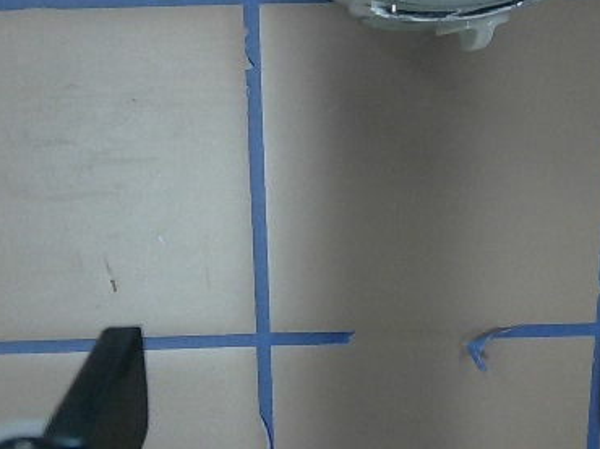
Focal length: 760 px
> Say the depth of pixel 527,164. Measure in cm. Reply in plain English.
I'd estimate 50.5 centimetres.
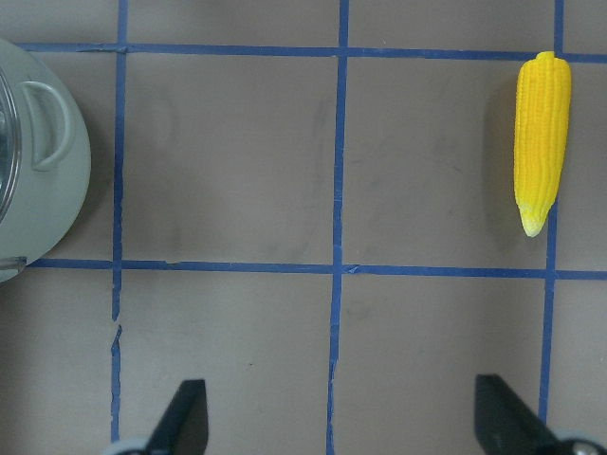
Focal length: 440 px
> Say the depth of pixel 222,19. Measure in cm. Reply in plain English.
I'd estimate 47.6 centimetres.
